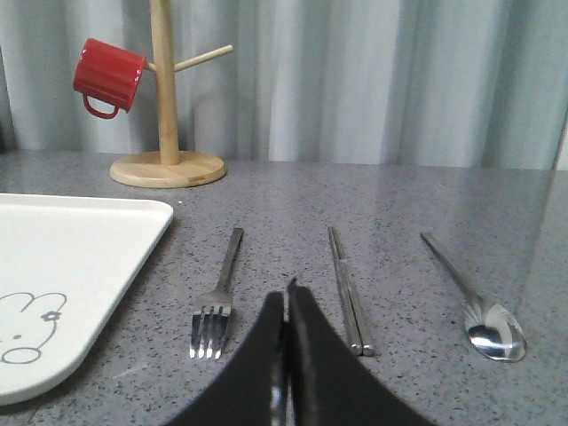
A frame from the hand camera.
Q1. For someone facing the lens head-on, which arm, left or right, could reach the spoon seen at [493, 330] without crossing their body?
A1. left

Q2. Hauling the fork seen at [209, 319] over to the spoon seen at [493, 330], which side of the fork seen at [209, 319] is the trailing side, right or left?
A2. left

